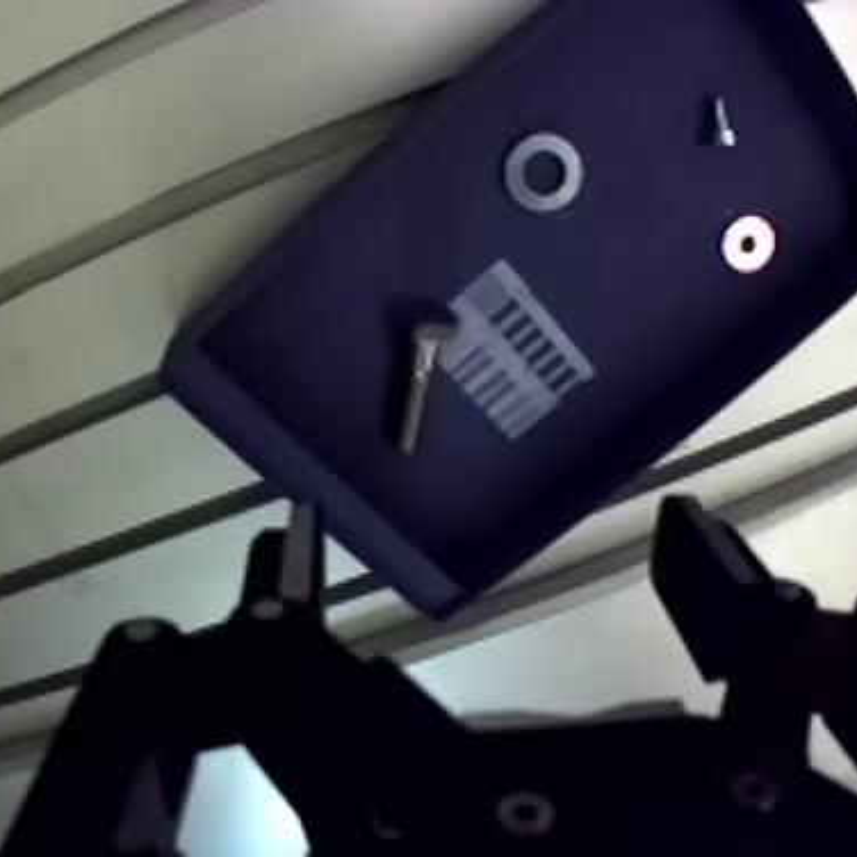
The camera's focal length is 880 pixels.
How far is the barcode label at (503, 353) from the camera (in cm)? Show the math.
True size ≈ 3.6 cm
Endpoints: (461, 391), (548, 314)
Apparent size = √((548 − 461)² + (391 − 314)²) = 116 px
Depth = focal length × true size / apparent size = 880 × 3.6 / 116 = 27.3 cm
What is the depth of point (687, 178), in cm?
24.4
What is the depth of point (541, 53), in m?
0.227
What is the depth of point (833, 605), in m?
0.318
